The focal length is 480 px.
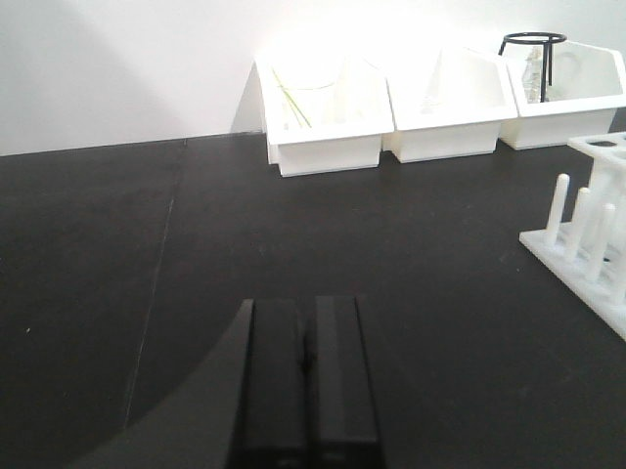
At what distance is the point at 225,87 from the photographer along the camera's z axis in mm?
782

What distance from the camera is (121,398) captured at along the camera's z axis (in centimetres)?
32.7

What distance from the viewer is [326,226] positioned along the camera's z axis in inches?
20.33

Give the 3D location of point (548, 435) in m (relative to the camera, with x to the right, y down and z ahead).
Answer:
(0.143, 0.129, 0.282)

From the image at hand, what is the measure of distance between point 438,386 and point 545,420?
0.06 metres

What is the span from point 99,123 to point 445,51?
1.860ft

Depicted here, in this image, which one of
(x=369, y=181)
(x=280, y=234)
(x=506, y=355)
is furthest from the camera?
(x=369, y=181)

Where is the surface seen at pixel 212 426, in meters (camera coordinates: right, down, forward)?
(-0.013, 0.032, 0.074)

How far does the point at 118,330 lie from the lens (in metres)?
0.39

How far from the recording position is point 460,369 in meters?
0.33

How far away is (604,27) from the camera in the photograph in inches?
32.45

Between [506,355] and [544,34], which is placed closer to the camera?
[506,355]

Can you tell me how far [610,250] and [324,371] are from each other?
39.1 centimetres

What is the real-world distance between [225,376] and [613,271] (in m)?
0.39

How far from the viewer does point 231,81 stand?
77.9 centimetres

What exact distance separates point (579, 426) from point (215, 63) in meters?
0.67

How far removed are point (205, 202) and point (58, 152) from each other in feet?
1.12

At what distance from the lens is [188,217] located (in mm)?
553

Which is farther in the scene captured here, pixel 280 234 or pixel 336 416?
pixel 280 234

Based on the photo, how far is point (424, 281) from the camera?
1.373ft

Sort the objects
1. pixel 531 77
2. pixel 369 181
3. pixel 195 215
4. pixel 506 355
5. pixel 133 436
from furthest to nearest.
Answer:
pixel 531 77 → pixel 369 181 → pixel 195 215 → pixel 506 355 → pixel 133 436

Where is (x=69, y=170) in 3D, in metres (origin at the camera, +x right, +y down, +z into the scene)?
(-0.336, -0.063, 0.705)

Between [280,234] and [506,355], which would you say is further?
[280,234]
